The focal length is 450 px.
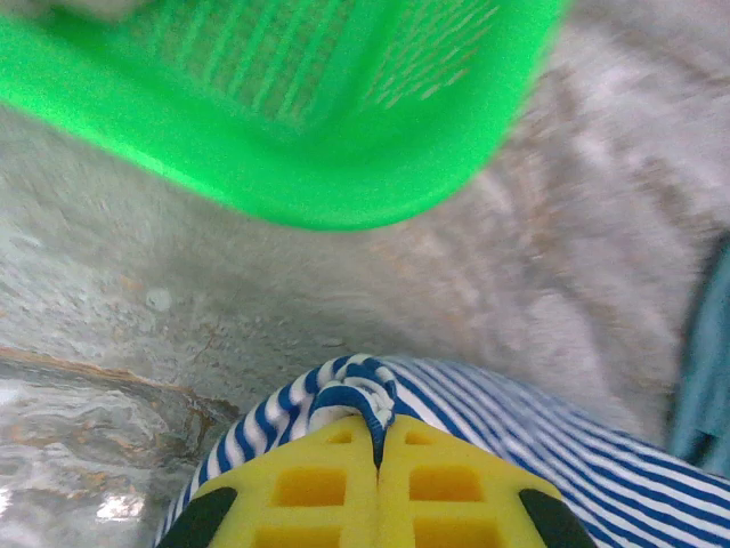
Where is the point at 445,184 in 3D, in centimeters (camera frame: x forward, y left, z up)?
(13.5, -2.2, 2.7)

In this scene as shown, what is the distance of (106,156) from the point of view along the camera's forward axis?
0.610 ft

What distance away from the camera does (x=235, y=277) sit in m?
0.210

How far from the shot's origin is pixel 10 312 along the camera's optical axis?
0.591 ft

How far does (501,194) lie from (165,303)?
0.186 m

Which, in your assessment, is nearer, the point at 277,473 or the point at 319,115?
the point at 277,473

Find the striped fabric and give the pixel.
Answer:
(355, 394)

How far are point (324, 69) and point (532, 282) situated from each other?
0.169m

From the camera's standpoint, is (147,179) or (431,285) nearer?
(147,179)

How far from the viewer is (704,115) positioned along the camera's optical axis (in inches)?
12.14

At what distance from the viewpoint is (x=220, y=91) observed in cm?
19.4

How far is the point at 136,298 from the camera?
0.196 m

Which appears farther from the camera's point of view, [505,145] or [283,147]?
[505,145]

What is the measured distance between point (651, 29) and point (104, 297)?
1.150ft

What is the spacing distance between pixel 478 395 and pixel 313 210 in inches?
6.78

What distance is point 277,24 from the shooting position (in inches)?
7.83

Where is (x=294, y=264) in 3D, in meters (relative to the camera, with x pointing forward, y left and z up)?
(0.219, 0.037, 0.005)

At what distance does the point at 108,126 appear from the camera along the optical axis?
0.332ft
